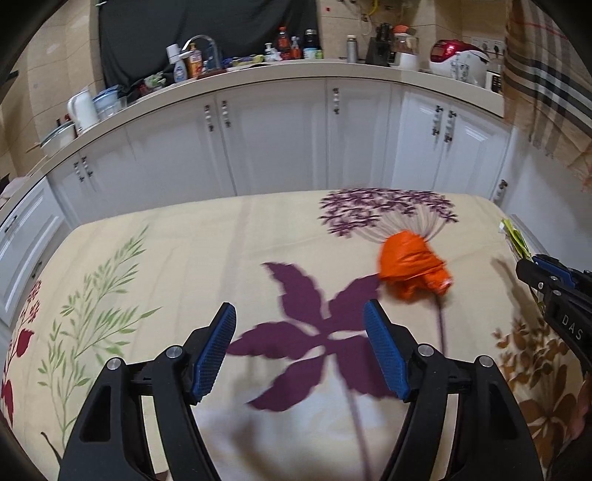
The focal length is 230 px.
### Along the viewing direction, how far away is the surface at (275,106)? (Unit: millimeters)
roughly 757 mm

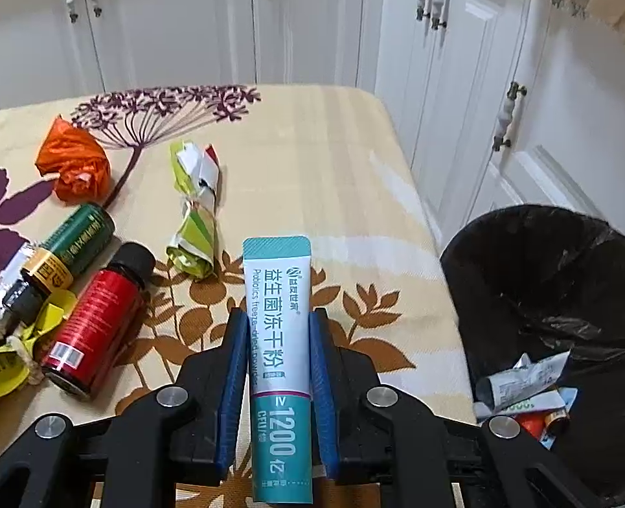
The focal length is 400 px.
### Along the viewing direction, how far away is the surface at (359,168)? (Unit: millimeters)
roughly 233 mm

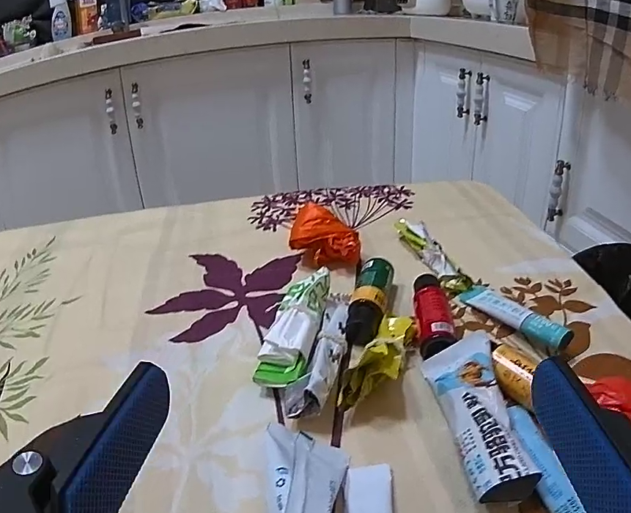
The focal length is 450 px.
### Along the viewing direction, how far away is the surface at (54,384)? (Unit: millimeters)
roughly 250 mm

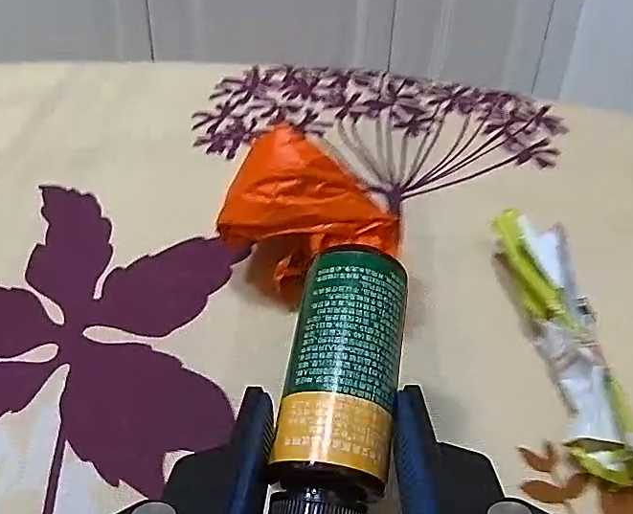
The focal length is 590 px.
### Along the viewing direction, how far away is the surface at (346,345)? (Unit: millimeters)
roughly 110 mm

